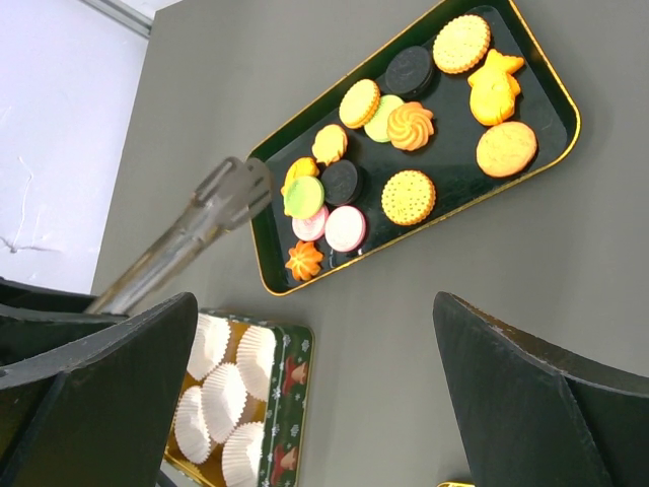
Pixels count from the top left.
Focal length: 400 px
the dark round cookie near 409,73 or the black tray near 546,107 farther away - The dark round cookie.
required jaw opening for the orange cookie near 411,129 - 3.8 cm.
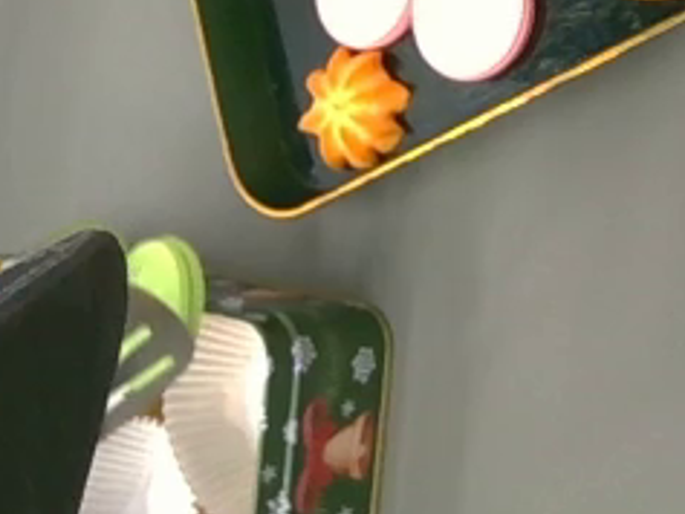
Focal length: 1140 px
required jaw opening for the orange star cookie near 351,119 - 3.4 cm.
